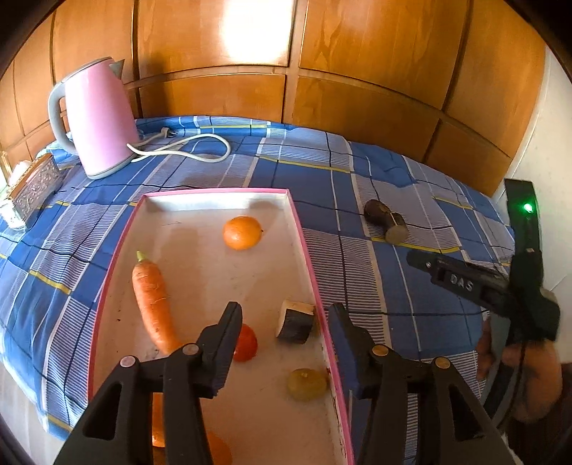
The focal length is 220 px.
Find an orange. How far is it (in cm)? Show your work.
Location: (243, 231)
Edges: (223, 239), (260, 226)
Apparent size = √((260 - 223)² + (239 - 226)²) = 39 px
True size ≈ 3.9 cm
Depth = focal length × true size / apparent size = 220 × 3.9 / 39 = 22.0 cm
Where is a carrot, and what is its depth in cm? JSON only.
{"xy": [149, 288], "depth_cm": 15.3}
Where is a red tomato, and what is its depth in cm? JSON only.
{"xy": [247, 344], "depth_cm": 14.5}
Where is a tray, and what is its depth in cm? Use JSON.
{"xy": [177, 228], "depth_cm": 23.4}
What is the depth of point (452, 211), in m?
0.35
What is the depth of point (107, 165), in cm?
29.4
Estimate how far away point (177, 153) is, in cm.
29.1
